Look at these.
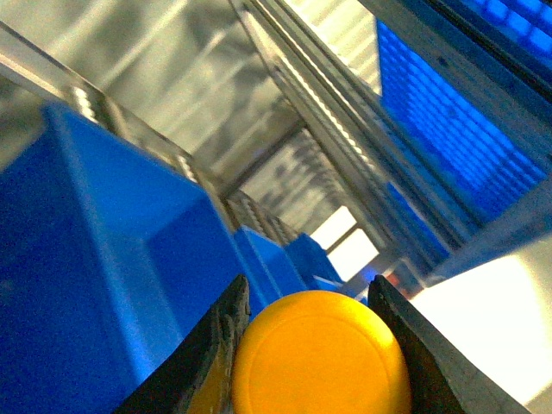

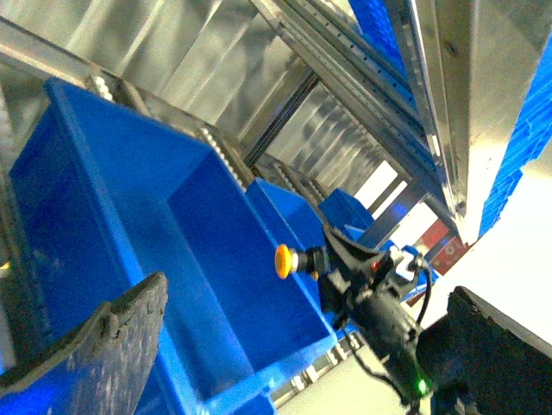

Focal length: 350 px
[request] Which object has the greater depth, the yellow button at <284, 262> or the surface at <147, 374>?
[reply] The yellow button at <284, 262>.
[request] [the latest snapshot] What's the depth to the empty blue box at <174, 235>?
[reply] 69.0 cm.
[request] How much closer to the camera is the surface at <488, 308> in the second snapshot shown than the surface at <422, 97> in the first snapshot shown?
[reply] 43.2 cm.
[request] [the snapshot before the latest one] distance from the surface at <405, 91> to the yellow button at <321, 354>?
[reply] 57.2 cm.
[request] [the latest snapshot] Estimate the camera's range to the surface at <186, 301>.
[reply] 60.1 cm.
